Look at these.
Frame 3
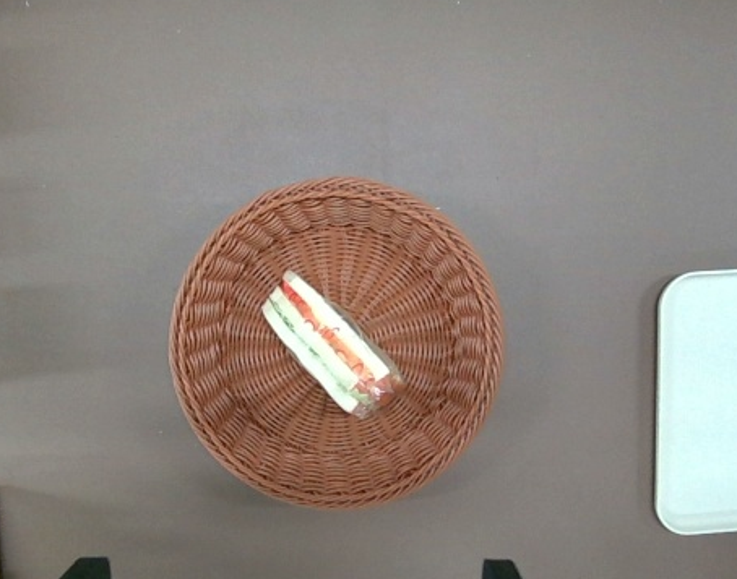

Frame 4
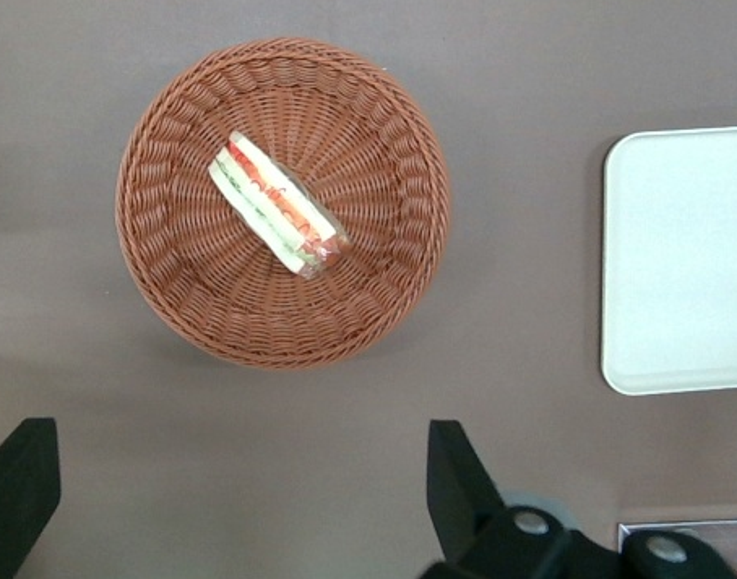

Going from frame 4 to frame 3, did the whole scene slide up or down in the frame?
down
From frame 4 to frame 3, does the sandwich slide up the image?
no
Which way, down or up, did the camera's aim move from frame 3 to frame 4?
down
